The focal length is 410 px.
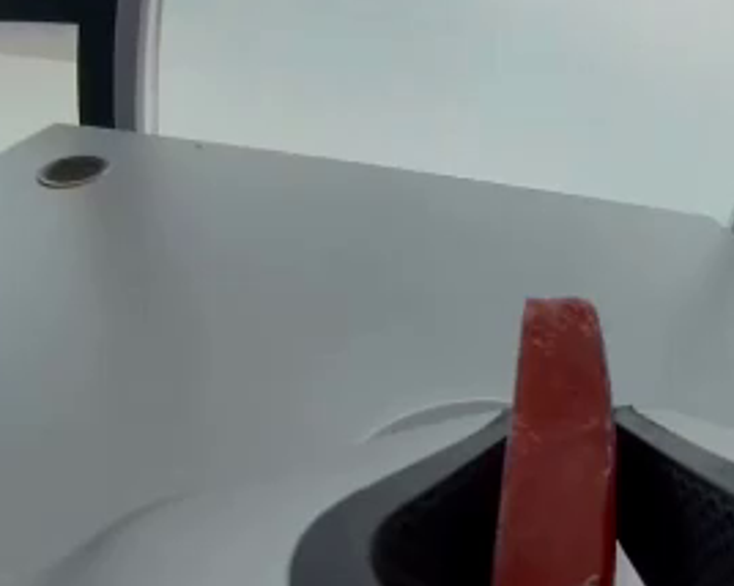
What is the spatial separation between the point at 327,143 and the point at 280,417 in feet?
2.253

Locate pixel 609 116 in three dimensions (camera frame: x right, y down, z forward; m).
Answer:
(0.513, -0.394, 0.753)

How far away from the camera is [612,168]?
83.4 cm

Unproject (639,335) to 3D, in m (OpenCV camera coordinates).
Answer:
(0.206, 0.042, 0.280)

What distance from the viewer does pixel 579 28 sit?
0.644 meters

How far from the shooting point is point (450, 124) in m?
0.790

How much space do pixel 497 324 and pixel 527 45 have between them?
0.667 m

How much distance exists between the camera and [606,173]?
0.844m

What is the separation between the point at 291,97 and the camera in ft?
2.534

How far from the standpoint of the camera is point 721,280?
0.338 meters

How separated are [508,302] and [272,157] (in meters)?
0.312

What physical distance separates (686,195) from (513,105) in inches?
23.52

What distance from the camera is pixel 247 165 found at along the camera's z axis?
1.484 feet

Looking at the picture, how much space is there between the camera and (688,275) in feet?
1.139

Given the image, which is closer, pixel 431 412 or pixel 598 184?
pixel 431 412

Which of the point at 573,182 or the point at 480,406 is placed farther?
the point at 573,182

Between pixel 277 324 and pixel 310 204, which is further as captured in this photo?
pixel 310 204
